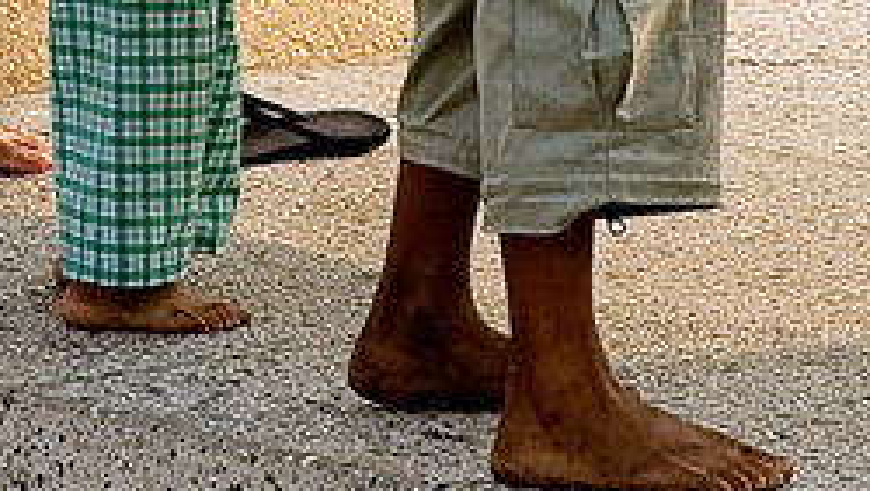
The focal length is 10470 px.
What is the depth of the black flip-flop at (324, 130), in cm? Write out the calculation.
Endpoints: (239, 130), (392, 130)
Real size ≈ 12.3 cm
Size in pixels = 392 - 239 = 153 px
Distance = focal length × real size / size in pixels = 10470 × 12.3 / 153 = 841.7 cm
